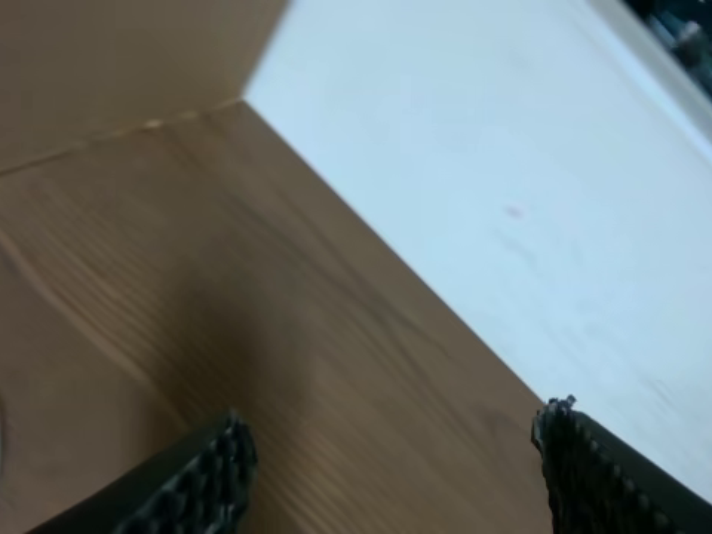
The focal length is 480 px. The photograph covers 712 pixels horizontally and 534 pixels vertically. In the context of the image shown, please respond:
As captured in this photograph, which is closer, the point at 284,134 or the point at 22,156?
the point at 22,156

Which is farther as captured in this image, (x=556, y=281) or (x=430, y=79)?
(x=556, y=281)

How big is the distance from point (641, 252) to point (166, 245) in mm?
493

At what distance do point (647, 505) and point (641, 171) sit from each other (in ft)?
1.595

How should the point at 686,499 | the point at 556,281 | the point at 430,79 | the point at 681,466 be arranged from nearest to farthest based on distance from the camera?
1. the point at 686,499
2. the point at 430,79
3. the point at 556,281
4. the point at 681,466

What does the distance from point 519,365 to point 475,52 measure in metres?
0.408

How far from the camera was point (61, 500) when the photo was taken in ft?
1.122

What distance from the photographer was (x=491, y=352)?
0.656m

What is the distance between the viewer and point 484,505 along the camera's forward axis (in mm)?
515

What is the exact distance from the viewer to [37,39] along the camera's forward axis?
37.0 cm

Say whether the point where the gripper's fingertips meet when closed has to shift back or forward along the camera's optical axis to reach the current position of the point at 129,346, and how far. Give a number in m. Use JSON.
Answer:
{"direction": "forward", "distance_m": 0.323}

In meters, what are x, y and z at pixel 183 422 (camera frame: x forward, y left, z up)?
(0.406, 0.139, -0.126)

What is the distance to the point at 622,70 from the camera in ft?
1.397

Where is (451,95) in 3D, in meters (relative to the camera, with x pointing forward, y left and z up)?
(0.515, -0.104, 0.186)

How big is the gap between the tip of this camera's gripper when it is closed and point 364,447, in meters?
0.410

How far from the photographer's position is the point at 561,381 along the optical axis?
0.630 metres

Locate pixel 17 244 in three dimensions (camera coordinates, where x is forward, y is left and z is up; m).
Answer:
(0.416, 0.273, 0.019)

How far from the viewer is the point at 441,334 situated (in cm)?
62.3

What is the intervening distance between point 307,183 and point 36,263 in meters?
0.318

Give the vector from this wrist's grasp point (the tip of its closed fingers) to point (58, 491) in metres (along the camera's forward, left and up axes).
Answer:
(0.249, 0.208, -0.118)

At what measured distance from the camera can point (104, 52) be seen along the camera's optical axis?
1.403 feet

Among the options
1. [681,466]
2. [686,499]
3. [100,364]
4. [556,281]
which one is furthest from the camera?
[681,466]

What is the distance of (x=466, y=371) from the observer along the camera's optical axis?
24.07 inches

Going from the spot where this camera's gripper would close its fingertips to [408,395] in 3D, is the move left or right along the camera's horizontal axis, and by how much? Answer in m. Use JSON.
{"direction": "right", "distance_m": 0.052}

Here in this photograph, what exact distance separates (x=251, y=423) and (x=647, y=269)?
438mm

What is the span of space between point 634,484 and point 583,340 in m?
0.580

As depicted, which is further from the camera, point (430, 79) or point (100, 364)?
point (430, 79)
